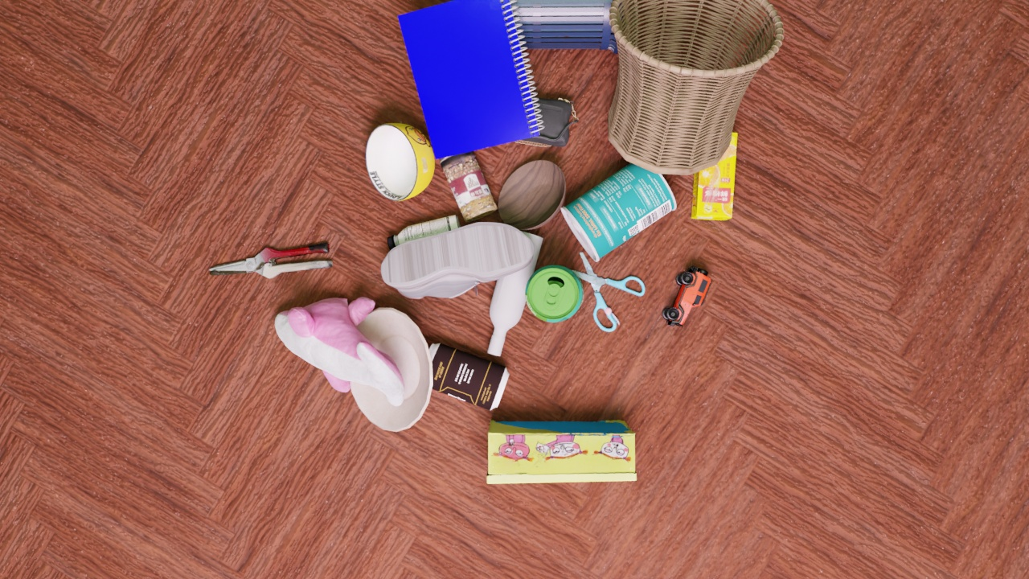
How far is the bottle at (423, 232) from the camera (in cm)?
116.1
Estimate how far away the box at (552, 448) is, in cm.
111.9
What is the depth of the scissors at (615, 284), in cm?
117.2
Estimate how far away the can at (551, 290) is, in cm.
110.3
